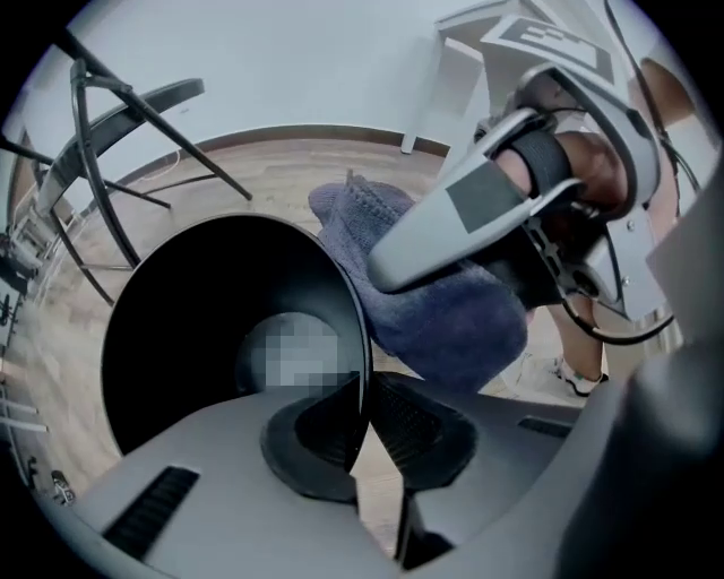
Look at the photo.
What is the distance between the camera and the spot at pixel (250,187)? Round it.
around 0.53 meters
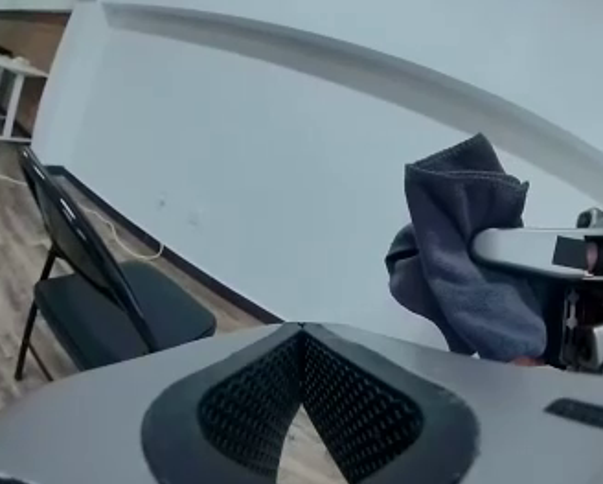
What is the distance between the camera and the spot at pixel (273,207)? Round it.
around 1.43 meters
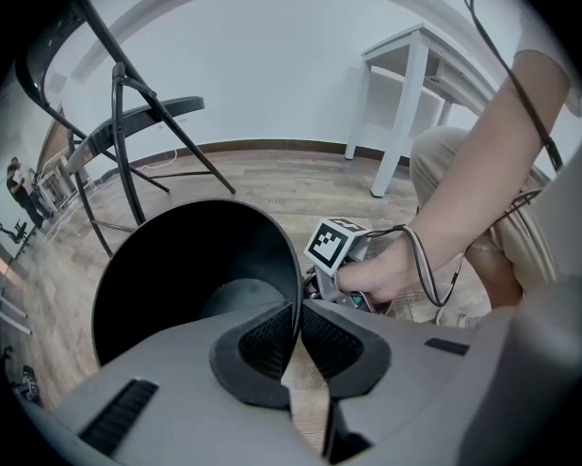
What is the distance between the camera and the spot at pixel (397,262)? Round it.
around 0.15 meters
